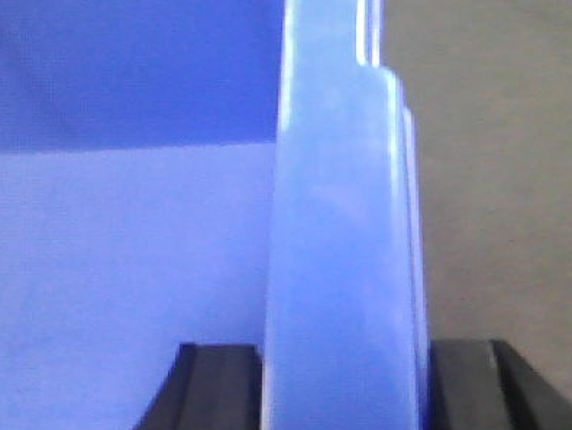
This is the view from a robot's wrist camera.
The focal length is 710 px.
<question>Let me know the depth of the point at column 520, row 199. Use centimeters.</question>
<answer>Somewhere near 50.1 cm.</answer>
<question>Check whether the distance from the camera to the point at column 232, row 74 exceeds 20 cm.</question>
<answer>Yes.</answer>
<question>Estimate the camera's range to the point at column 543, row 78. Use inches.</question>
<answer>I'd estimate 22.6 in.</answer>
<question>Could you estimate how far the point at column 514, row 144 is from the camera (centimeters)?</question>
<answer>Its depth is about 53.4 cm.</answer>
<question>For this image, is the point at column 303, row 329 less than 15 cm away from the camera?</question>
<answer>Yes.</answer>
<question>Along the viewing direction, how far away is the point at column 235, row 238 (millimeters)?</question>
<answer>309 mm from the camera.</answer>
